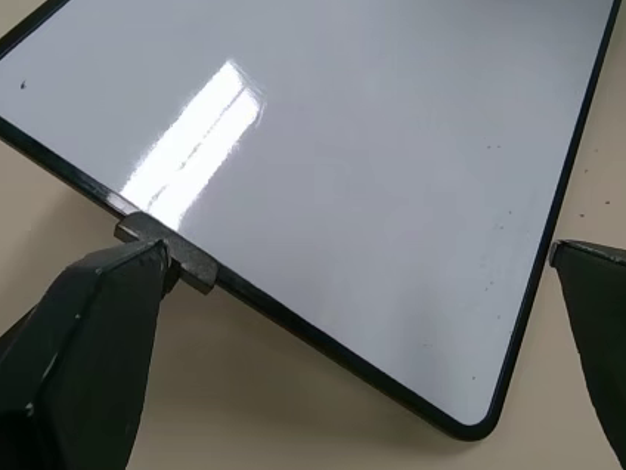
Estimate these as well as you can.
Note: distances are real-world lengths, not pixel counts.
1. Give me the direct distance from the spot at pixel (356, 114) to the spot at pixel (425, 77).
42 mm.
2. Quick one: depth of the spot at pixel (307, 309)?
183 mm.
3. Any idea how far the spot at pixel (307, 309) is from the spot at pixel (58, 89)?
101 mm.
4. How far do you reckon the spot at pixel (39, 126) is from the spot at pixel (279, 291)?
85 mm.
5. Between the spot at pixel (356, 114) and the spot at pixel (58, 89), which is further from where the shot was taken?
The spot at pixel (356, 114).
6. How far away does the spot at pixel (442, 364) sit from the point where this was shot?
196 mm.
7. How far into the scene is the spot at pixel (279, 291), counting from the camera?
181 mm.
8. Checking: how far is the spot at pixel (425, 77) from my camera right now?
237 mm.
